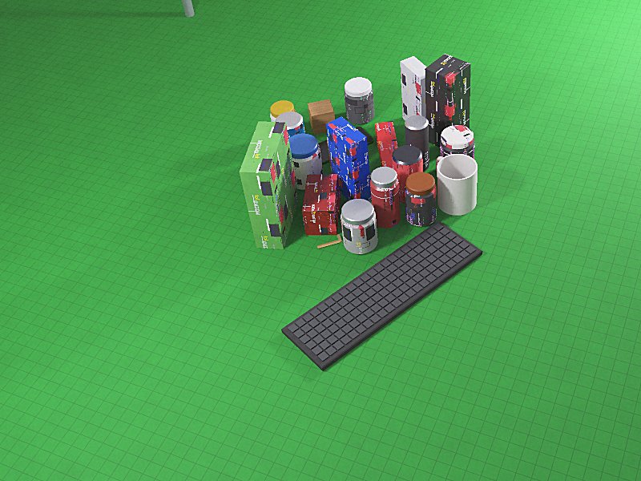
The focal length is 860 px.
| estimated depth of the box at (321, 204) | 185cm. |
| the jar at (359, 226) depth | 178cm. |
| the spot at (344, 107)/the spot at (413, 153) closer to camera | The spot at (413, 153). |
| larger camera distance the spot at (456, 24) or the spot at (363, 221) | The spot at (456, 24). |
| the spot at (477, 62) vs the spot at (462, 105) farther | The spot at (477, 62). |
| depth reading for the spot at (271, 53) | 242cm. |
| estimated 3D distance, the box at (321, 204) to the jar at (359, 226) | 12cm. |
